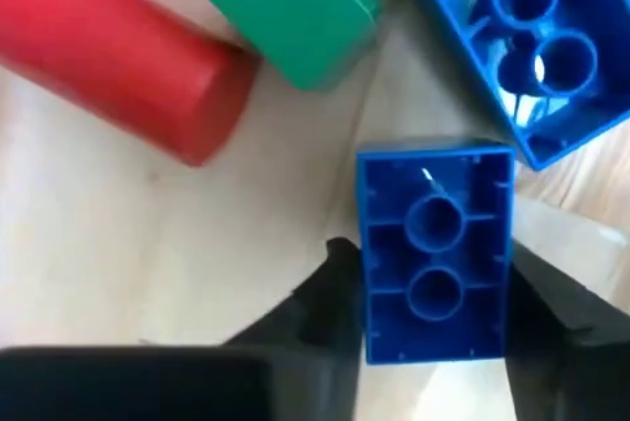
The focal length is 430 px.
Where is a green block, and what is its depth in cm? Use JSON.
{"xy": [300, 5], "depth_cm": 8.0}
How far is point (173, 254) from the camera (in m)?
0.123
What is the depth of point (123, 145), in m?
0.117
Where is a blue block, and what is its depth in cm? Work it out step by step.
Pixel: (434, 192)
Edge pixels: (364, 257), (510, 250)
Size in the image = sqrt((510 - 364)^2 + (257 - 250)^2) = 146 px
Physical size: about 2.9 cm
Distance from the camera = focal length * physical size / size in the image = 430 * 2.9 / 146 = 8.5 cm
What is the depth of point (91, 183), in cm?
11.9
